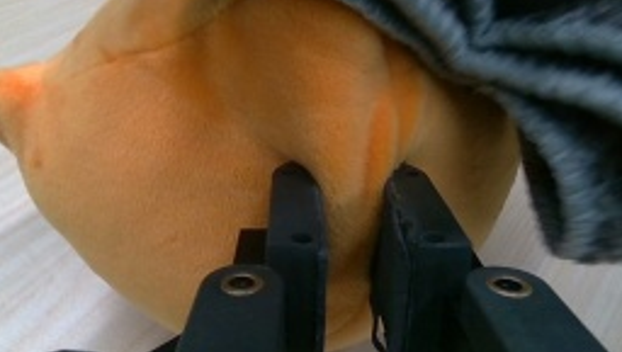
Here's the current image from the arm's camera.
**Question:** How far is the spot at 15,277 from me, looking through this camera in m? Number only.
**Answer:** 0.184

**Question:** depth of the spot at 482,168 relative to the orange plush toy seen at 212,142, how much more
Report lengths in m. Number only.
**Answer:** 0.023

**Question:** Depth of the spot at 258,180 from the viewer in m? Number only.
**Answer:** 0.097

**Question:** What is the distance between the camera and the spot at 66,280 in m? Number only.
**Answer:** 0.186

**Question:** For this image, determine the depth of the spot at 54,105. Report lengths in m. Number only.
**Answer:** 0.105

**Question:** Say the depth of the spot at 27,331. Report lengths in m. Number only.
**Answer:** 0.172

